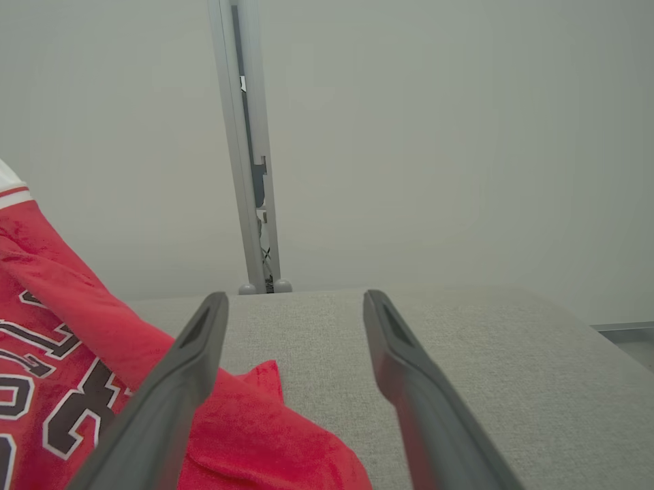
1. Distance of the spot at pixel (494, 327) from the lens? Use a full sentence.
Seen from the camera, the spot at pixel (494, 327) lies at a depth of 34.5 centimetres.
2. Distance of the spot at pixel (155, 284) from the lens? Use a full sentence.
Seen from the camera, the spot at pixel (155, 284) lies at a depth of 68.0 centimetres.
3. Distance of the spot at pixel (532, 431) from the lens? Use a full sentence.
Seen from the camera, the spot at pixel (532, 431) lies at a depth of 22.6 centimetres.
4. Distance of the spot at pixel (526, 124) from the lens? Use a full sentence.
Seen from the camera, the spot at pixel (526, 124) lies at a depth of 65.2 centimetres.
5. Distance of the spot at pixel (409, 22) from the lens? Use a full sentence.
Seen from the camera, the spot at pixel (409, 22) lies at a depth of 58.2 centimetres.
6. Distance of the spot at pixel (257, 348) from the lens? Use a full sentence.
Seen from the camera, the spot at pixel (257, 348) lies at a depth of 30.3 centimetres.
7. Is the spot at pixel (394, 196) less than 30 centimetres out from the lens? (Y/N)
N
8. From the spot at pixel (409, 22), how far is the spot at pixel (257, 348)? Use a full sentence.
The estimated distance from the spot at pixel (257, 348) to the spot at pixel (409, 22) is 56.9 centimetres.
